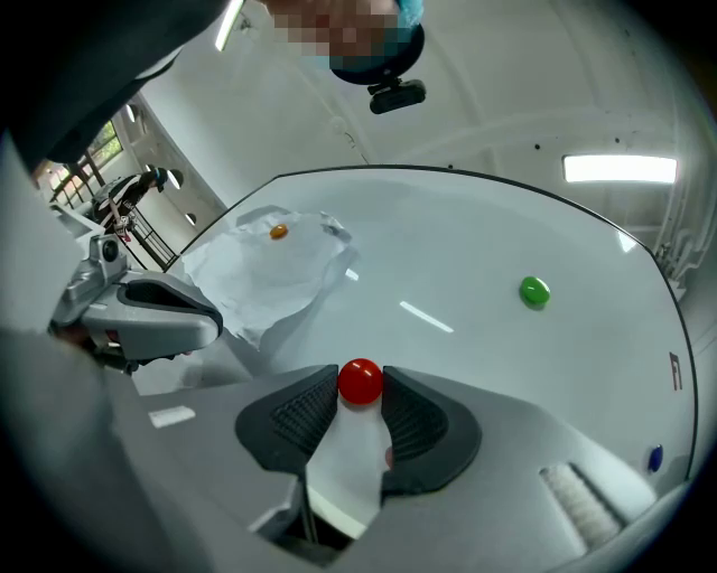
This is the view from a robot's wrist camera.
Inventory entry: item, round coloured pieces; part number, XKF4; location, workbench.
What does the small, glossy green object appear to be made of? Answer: Probably plastic.
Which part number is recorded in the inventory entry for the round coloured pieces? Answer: The recorded part number is XKF4.
Can you estimate how far pixel (273, 332) is from the red magnet at (360, 382) (inches)? Answer: 3.6
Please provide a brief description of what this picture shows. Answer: A gripper holds a small red round object above a white table on which a crumpled white sheet and a few small colourful objects are lying.
Report the depth difference of pixel (403, 244) with respect to pixel (505, 384). [inches] Answer: 4.0
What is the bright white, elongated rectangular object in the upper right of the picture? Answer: It is a light fixture that is switched on.
